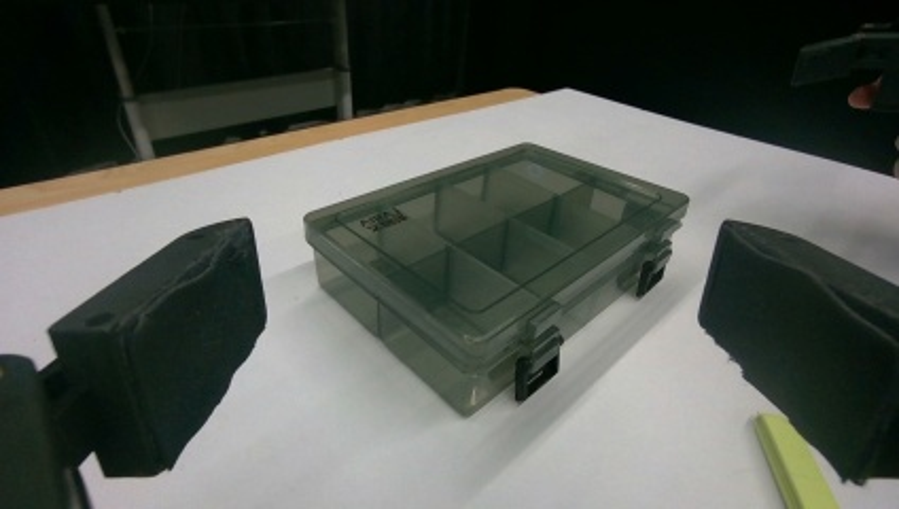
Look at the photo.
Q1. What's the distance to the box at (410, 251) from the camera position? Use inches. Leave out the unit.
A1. 9.3

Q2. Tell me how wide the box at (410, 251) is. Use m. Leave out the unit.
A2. 0.193

